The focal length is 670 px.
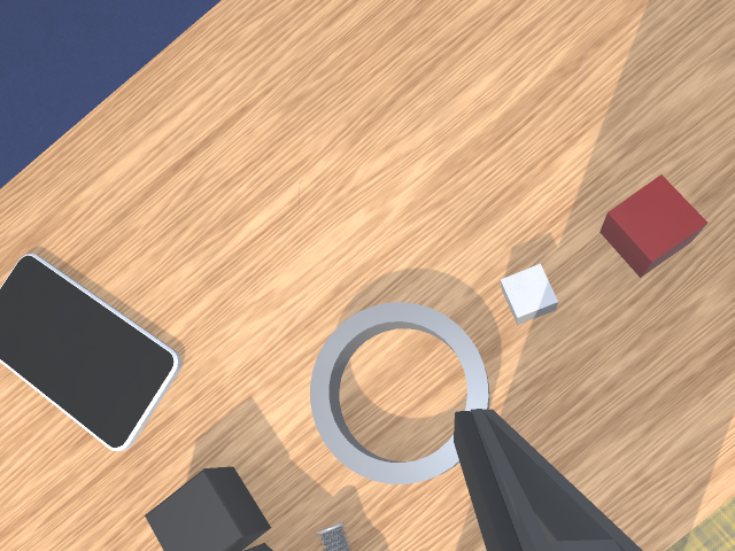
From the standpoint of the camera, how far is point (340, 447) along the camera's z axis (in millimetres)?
363

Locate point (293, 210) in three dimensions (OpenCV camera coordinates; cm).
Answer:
(-4.8, -4.2, 43.0)

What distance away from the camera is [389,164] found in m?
0.424

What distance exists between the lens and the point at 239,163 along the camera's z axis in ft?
1.465

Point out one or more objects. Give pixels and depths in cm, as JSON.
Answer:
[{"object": "block", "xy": [208, 514], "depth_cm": 35.0}, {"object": "cube", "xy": [528, 294], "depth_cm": 36.3}, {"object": "phone", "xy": [77, 351], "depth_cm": 42.8}]

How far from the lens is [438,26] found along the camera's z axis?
1.445 feet

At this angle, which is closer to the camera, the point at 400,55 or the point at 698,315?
the point at 698,315

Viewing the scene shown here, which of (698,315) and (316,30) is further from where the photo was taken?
(316,30)

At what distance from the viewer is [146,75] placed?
1.576ft

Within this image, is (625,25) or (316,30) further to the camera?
(316,30)

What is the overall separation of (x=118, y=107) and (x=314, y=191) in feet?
0.551

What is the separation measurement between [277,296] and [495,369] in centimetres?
14.0

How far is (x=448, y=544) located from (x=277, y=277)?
0.185m

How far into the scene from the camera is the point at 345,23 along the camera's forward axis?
17.95 inches

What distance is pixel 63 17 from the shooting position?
1475 mm

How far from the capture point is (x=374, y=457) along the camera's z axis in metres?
0.365

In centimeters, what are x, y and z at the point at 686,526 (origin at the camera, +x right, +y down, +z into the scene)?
(16.0, 12.6, 34.2)

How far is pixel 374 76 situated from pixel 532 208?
137 millimetres
